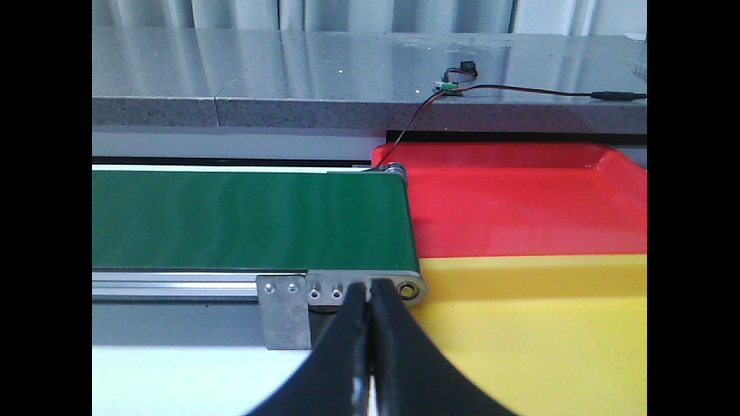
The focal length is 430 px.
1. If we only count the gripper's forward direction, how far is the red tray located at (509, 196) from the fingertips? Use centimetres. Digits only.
39.5
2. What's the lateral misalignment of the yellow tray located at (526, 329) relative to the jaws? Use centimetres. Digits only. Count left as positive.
-11.8
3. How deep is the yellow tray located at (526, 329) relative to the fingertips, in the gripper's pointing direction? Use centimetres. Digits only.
17.8
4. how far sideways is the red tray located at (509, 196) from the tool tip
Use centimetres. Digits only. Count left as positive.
-16.8
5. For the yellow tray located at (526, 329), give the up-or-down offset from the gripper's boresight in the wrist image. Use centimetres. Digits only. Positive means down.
14.0
